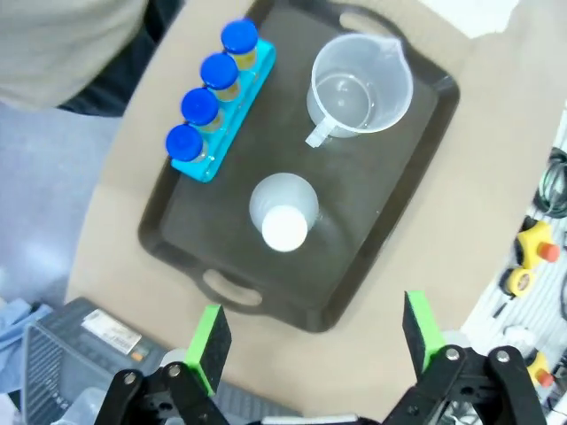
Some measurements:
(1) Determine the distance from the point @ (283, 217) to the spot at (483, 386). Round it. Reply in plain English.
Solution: Roughly 21 centimetres.
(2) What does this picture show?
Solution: It shows a gripper with green-padded fingers above a table with a dark tray of lab-style containers.
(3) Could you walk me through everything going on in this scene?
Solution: A dark tray sits on a light tan table, holding a clear beaker with a handle, a white-capped translucent bottle and a teal rack with four blue-capped vials. Two black gripper fingers with bright green pads reach in from the bottom edge. Around the table there are a grey plastic bin, part of a person's clothing, and some yellow and red devices with cables.
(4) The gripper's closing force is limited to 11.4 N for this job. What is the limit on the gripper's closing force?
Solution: The closing force is limited to 11.4 N.
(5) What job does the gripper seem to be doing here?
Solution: It seems to be getting ready to handle the lab containers on the tray.
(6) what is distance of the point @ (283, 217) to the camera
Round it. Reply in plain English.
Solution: Around 27 centimetres.
